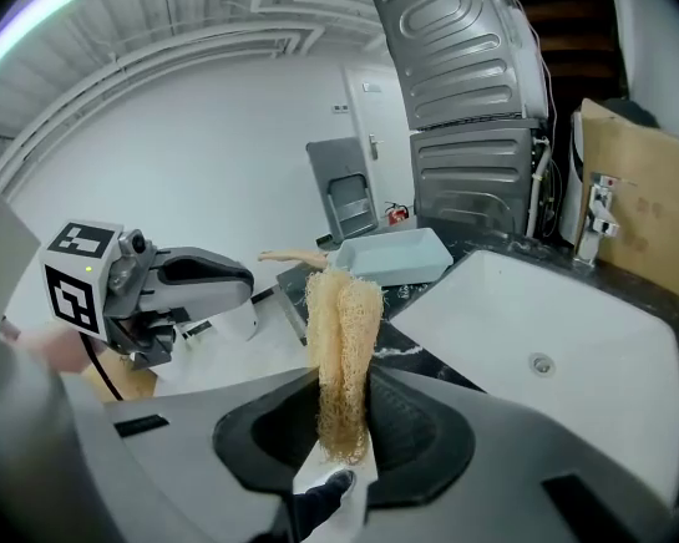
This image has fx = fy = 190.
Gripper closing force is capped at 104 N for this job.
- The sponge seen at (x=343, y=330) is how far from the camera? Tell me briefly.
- The sponge seen at (x=343, y=330) appears at a camera distance of 10 cm.
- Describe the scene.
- A gripper in the foreground holds a tan, fibrous piece in a room with a white wall and exposed ceiling pipes. A white sink set in a dark counter is on the right, with a pale blue tray beside it. Another gripper bearing black-and-white markers is on the left, and a folded grey chair leans near a door.
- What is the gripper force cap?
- 104 N
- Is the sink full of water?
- No, it's empty.
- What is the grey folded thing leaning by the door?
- It is a folding chair.
